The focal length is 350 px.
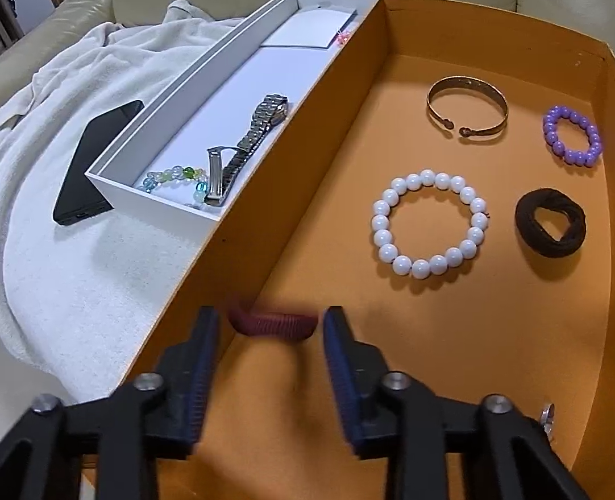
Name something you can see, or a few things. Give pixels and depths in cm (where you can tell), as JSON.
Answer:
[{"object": "black phone", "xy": [82, 176]}, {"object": "purple bracelet", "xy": [573, 135]}, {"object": "gold bangle", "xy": [468, 107]}, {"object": "white bead bracelet", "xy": [431, 223]}, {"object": "metal watch", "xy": [254, 141], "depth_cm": 23.1}, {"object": "dark brown hair tie", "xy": [550, 223]}]

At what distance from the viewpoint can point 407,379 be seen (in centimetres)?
8.1

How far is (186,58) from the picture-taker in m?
0.344

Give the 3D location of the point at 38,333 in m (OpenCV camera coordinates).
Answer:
(-0.215, 0.073, 0.217)

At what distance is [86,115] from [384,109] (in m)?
0.318

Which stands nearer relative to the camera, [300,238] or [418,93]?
[300,238]

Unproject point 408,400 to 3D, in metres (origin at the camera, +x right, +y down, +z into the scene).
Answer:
(0.024, 0.035, 0.073)

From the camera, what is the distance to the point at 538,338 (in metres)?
0.141

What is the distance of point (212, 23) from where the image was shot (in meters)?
0.392

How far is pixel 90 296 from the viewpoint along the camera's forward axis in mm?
207

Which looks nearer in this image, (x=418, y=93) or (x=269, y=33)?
(x=418, y=93)

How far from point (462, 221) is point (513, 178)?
0.168 feet

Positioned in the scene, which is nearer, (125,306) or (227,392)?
(227,392)

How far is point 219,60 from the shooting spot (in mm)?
277

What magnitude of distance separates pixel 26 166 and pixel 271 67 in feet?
0.950

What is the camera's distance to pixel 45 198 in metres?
0.263

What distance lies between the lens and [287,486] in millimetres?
133

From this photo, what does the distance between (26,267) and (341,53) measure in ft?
1.017
